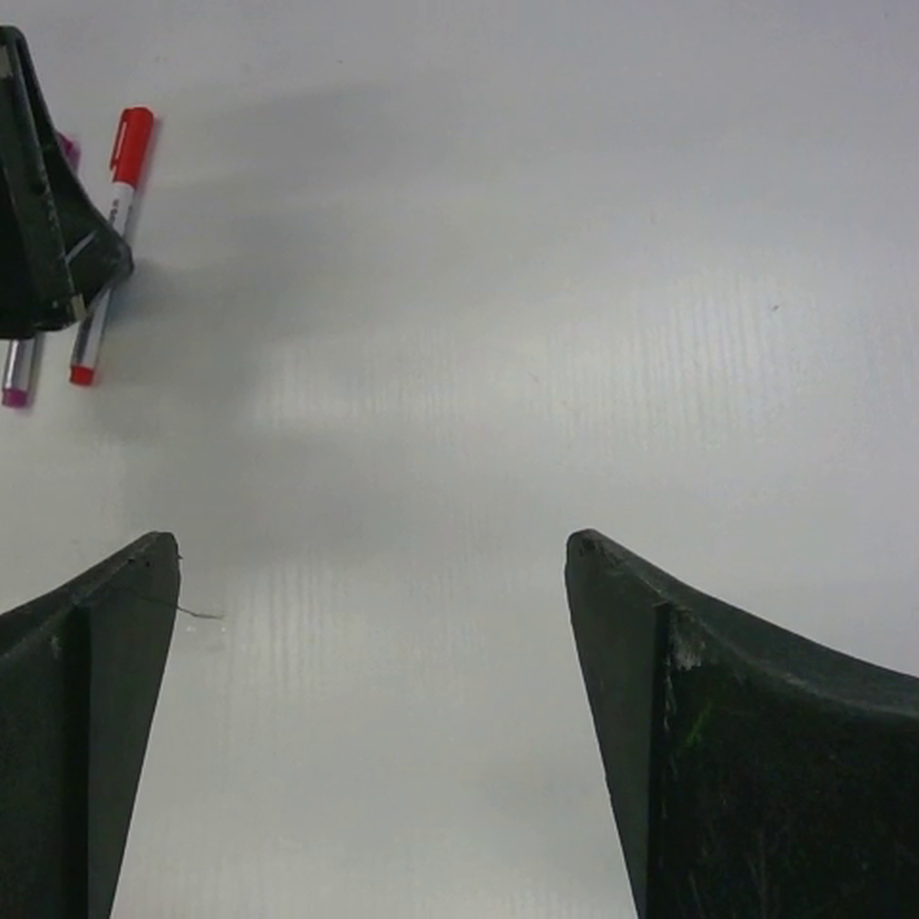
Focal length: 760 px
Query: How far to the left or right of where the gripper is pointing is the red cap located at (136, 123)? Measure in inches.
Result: I need to move sideways to line up with the red cap located at (136, 123), and the move is 4.5 inches left.
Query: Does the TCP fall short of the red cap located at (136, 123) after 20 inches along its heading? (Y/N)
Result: N
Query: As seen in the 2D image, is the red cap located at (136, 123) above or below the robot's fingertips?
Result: In the 2D image, the red cap located at (136, 123) is above the robot's fingertips.
